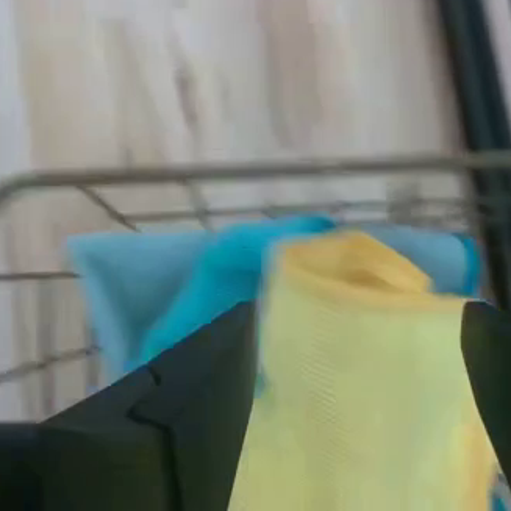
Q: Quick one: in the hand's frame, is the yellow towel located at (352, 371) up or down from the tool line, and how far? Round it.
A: 0.03 m down.
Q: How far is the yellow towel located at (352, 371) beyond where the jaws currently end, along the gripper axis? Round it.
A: 0.02 m.
